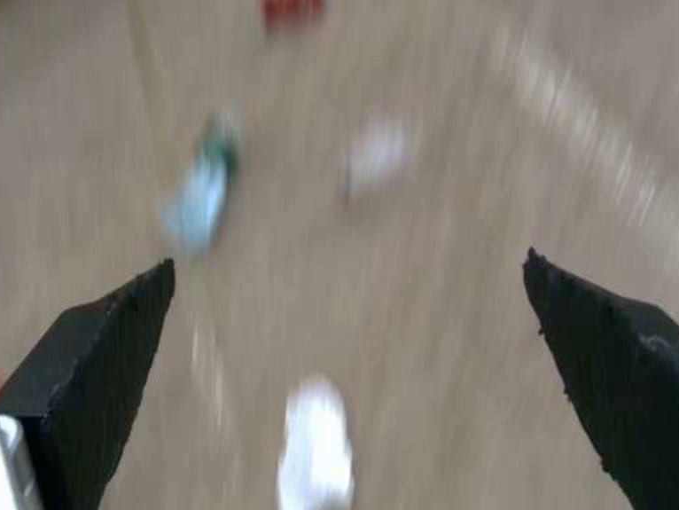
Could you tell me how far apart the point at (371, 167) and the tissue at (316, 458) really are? roughly 29.8cm
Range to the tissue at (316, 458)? roughly 46.7cm
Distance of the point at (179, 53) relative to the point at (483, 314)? roughly 69.1cm
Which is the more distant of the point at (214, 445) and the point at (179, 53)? the point at (179, 53)
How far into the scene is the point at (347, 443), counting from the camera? roughly 46.9cm
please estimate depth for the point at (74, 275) roughly 69.2cm
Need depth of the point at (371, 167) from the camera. roughly 60.1cm
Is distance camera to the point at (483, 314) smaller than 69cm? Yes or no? yes
